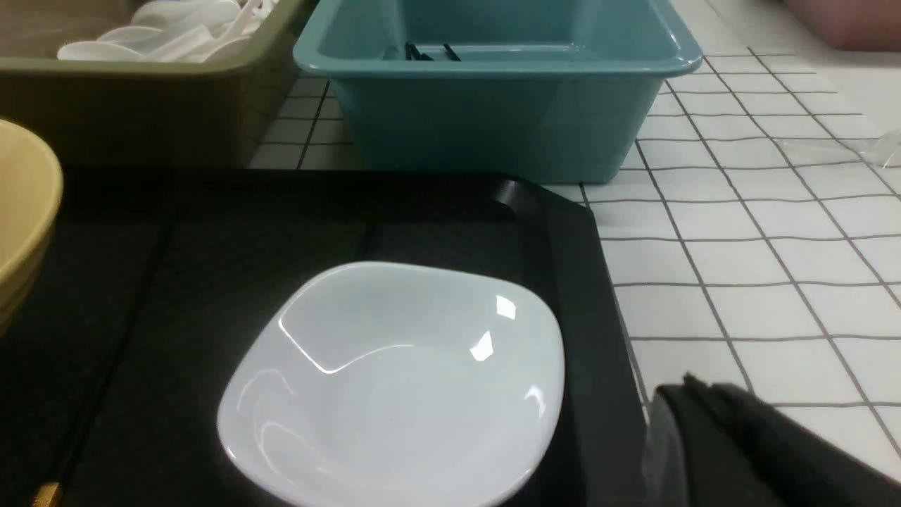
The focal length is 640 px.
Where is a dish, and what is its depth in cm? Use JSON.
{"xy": [395, 380], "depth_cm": 29.0}
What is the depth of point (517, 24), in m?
0.60
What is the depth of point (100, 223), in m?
0.39
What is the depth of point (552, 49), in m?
0.61
